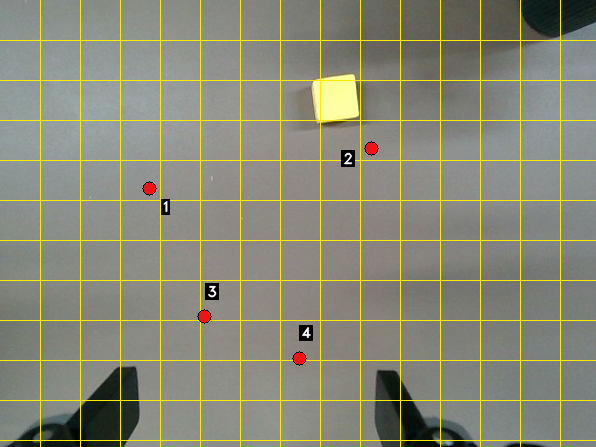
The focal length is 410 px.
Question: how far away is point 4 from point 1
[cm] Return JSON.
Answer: {"value_cm": 32.7}

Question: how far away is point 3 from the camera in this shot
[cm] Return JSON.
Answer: {"value_cm": 58.9}

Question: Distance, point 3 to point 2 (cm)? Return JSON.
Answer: {"value_cm": 33.6}

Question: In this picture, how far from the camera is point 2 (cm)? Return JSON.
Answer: {"value_cm": 54.3}

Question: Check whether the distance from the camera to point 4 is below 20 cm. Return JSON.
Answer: {"value": false}

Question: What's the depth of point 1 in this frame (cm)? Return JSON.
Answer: {"value_cm": 55.2}

